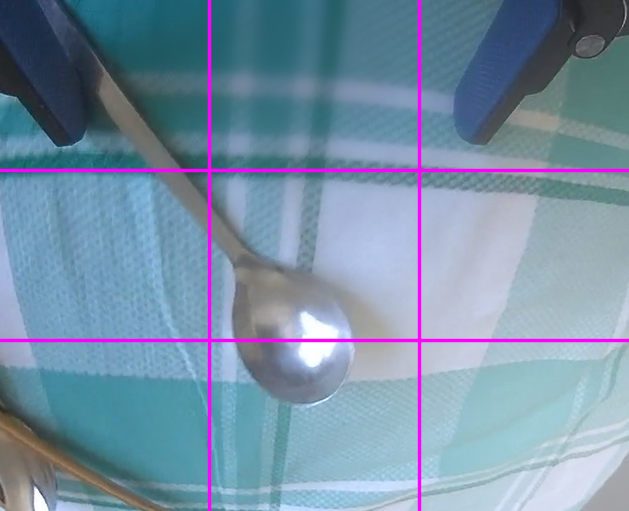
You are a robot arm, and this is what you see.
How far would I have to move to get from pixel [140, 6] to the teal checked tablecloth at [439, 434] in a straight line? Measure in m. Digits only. 0.20
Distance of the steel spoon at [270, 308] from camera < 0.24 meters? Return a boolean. True
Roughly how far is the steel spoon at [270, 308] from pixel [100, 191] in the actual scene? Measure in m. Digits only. 0.06
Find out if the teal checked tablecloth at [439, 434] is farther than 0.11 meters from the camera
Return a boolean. True
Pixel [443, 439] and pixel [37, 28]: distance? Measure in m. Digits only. 0.21
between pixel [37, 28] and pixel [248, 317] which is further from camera pixel [248, 317]
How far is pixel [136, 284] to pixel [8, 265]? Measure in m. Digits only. 0.04
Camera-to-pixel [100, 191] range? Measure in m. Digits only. 0.11
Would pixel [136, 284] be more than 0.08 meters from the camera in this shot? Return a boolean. True
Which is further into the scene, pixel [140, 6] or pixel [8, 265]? pixel [8, 265]
